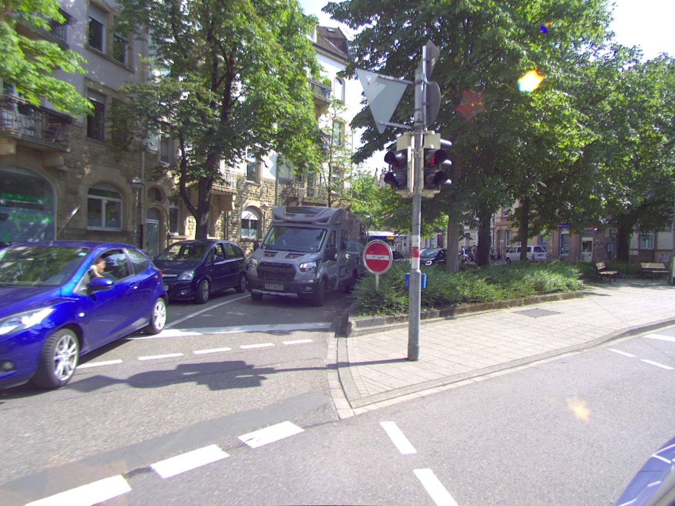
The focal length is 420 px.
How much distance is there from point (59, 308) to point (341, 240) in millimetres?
8619

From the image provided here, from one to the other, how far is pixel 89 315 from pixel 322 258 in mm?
6487

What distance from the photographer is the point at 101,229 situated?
17.7 meters

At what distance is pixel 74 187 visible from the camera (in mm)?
16122

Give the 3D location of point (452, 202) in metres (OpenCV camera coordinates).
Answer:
(3.52, -1.49, 12.95)

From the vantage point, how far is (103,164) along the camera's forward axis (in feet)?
57.0

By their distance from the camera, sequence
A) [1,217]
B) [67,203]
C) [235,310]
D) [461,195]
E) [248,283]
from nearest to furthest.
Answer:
[235,310]
[248,283]
[461,195]
[1,217]
[67,203]

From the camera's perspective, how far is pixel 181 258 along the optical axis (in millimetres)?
12074

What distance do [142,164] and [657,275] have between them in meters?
26.5

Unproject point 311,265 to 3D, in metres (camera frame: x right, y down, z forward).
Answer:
(-0.66, 0.30, 10.39)

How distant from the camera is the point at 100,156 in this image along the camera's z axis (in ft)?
56.4

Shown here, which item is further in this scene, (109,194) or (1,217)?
(109,194)

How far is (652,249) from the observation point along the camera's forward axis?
4133cm

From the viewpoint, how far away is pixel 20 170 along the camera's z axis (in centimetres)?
1434

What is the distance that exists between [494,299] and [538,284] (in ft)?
8.52

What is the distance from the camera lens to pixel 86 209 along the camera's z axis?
1672 cm

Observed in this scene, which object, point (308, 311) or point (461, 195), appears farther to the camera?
point (461, 195)

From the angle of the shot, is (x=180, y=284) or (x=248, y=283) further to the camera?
(x=248, y=283)

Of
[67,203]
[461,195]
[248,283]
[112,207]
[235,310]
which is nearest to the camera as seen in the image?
[235,310]

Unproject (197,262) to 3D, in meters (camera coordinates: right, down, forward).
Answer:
(-3.49, 0.21, 10.35)

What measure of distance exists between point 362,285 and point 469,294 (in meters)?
3.11

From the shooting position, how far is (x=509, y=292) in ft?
35.0

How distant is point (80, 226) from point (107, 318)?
13.8 metres
